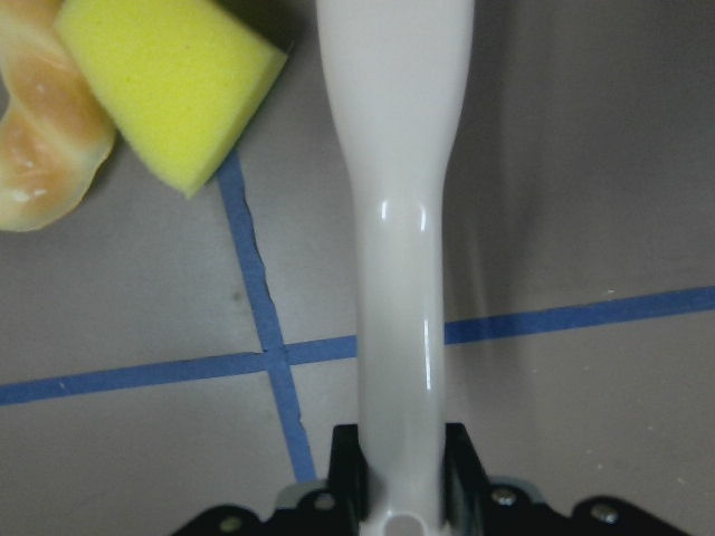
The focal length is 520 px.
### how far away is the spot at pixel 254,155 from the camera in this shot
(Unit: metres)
about 0.19m

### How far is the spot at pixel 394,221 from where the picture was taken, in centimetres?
about 13cm

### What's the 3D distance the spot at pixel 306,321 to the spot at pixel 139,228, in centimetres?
about 8cm

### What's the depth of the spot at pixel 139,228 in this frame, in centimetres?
about 20cm

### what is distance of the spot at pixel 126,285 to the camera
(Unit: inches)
about 8in

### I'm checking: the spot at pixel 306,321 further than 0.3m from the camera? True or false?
false

